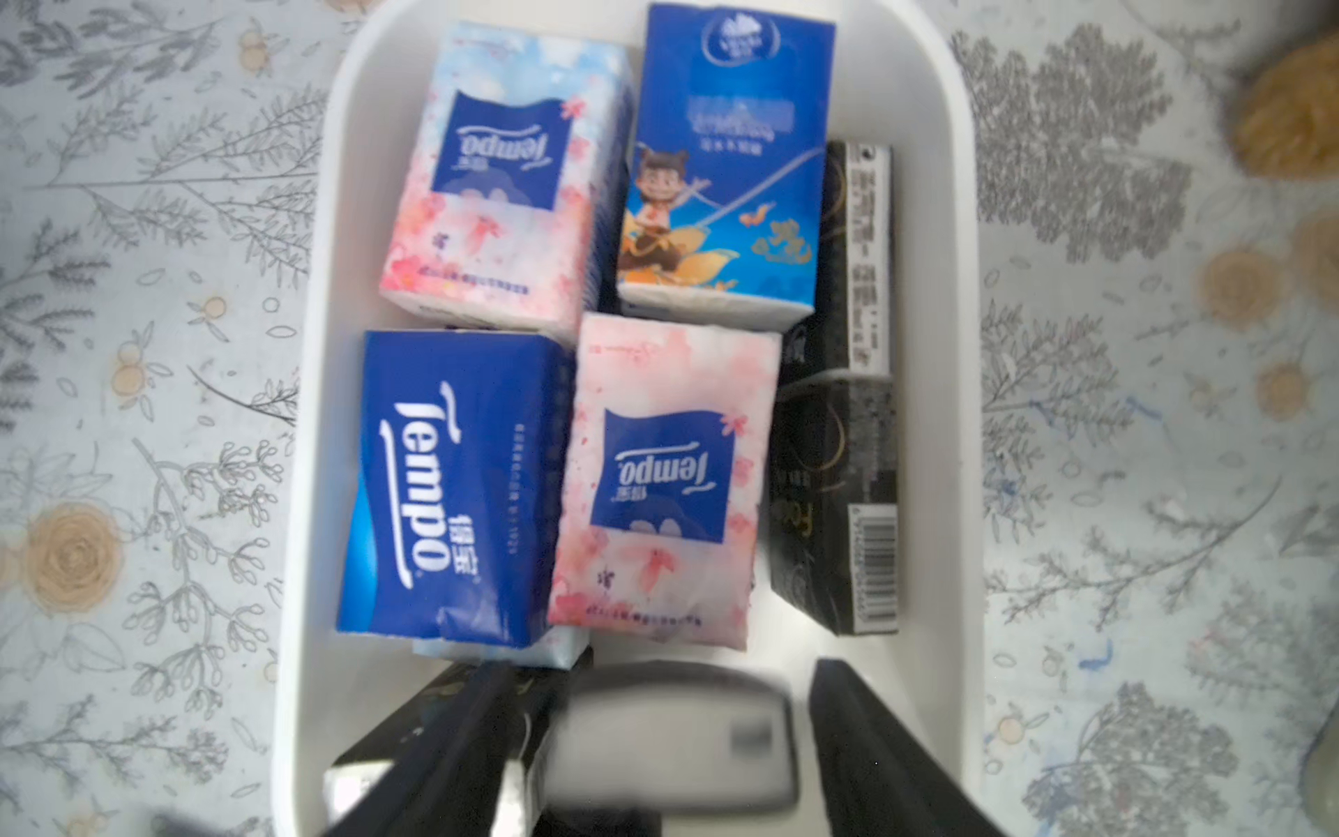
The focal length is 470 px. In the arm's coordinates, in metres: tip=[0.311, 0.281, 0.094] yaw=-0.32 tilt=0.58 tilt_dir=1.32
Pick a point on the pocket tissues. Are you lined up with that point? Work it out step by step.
Pocket tissues: at (457, 493)
Going straight down, the gripper lands at: (668, 654)
Offset right in the picture ≈ -0.052 m
Offset up in the picture ≈ 0.036 m
Picture right, in the arm's axes = (cos(yaw), sin(yaw)) = (cos(-0.32), sin(-0.32)) = (0.949, -0.315)
Picture up, in the arm's axes = (-sin(yaw), cos(yaw)) = (0.315, 0.949)
Move = offset right × picture right + offset up × picture up = -0.052 × (0.949, -0.315) + 0.036 × (0.315, 0.949) = (-0.038, 0.051) m
Target = tip + move = (0.311, 0.281) + (-0.038, 0.051) = (0.273, 0.332) m
Distance to move = √((-0.038)² + 0.051²) = 0.064 m
Lined up (within 0.02 m)? 0.064 ≥ 0.02, so no
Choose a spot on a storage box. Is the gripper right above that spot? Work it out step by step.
Storage box: at (942, 290)
Going straight down, the gripper lands at: (668, 654)
Offset right in the picture ≈ 0.068 m
Offset up in the picture ≈ 0.084 m
Picture right, in the arm's axes = (cos(yaw), sin(yaw)) = (cos(-0.32), sin(-0.32)) = (0.949, -0.315)
Picture up, in the arm's axes = (-sin(yaw), cos(yaw)) = (0.315, 0.949)
Move = offset right × picture right + offset up × picture up = 0.068 × (0.949, -0.315) + 0.084 × (0.315, 0.949) = (0.091, 0.058) m
Target = tip + move = (0.311, 0.281) + (0.091, 0.058) = (0.402, 0.339) m
Distance to move = √(0.091² + 0.058²) = 0.108 m
Lined up (within 0.02 m)? 0.108 ≥ 0.02, so no
